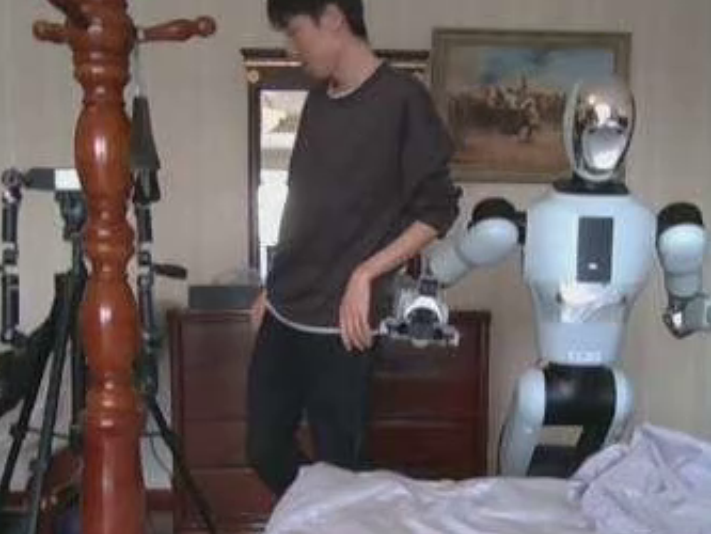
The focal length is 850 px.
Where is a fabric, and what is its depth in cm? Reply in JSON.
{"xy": [368, 176], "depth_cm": 195.4}
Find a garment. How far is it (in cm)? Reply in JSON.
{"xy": [302, 372], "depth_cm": 214.5}
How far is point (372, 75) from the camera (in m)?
1.929
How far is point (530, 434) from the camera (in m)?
1.993
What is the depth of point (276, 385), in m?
2.160
